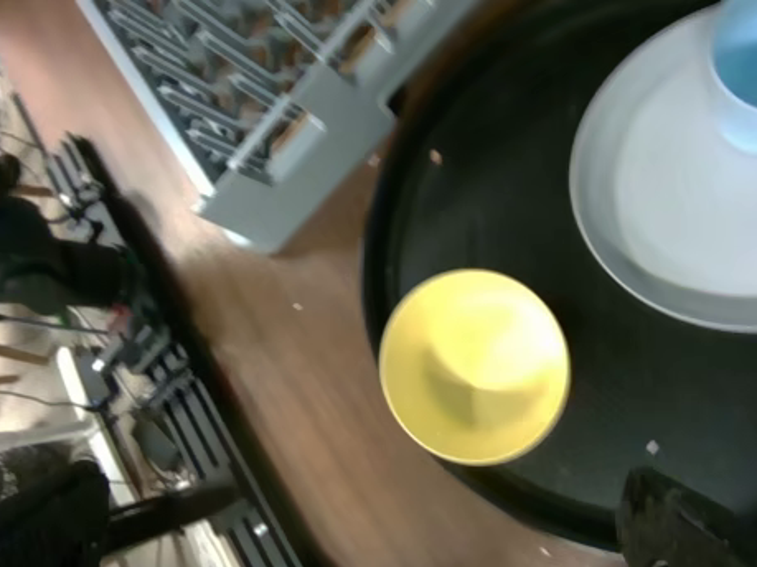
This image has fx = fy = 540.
* **the yellow bowl located at (472, 348) aperture needed:** 11.9cm.
